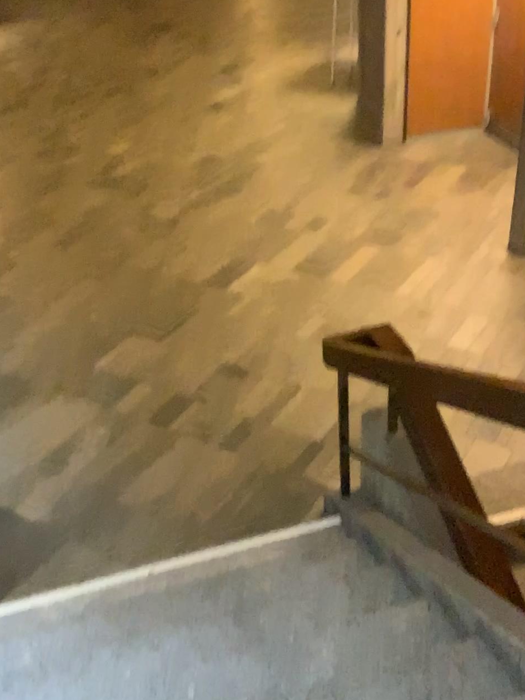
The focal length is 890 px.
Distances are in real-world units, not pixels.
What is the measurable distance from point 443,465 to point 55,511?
2.12m

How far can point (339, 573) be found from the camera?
349 centimetres

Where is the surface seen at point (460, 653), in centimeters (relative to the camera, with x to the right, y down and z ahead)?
(61, 94, 271)

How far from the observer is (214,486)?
4494 mm

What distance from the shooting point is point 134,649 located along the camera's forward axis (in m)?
3.14

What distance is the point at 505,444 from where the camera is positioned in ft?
15.6

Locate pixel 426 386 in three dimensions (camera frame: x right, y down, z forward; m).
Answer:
(0.51, 0.11, 2.73)

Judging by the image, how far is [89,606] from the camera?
11.8 feet

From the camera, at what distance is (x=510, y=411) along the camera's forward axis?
2.37m

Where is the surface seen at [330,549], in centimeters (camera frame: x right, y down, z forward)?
(29, 86, 379)

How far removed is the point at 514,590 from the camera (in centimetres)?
330

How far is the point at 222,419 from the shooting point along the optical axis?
4.97 m

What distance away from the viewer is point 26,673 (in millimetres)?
3066
